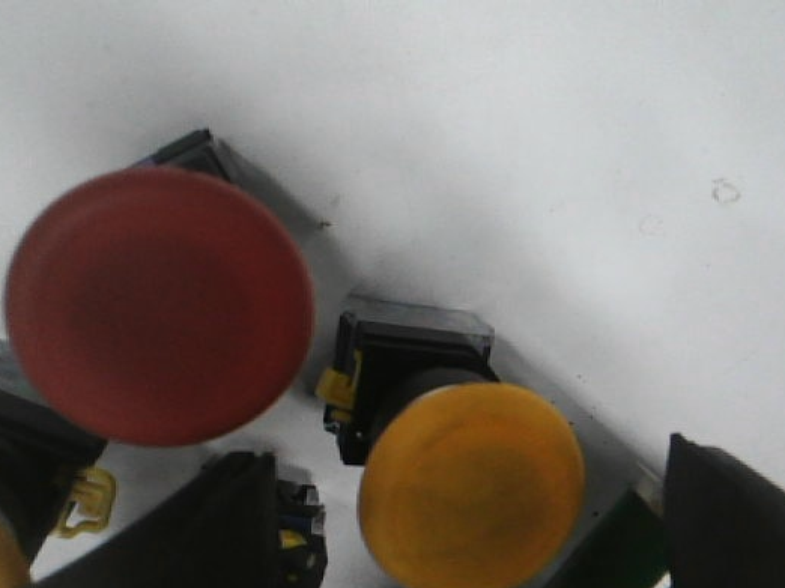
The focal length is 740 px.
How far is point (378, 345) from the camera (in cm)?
15.1
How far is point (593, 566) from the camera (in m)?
0.148
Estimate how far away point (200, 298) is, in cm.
9.9
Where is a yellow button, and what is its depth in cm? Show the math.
Location: (472, 484)
Edges: (388, 573), (554, 407)
Span in the image = √((554 - 388)² + (573 - 407)²) = 235 px
Physical span ≈ 3.8 cm
Distance from the camera = focal length · physical span / span in the image = 740 · 3.8 / 235 = 12.0 cm
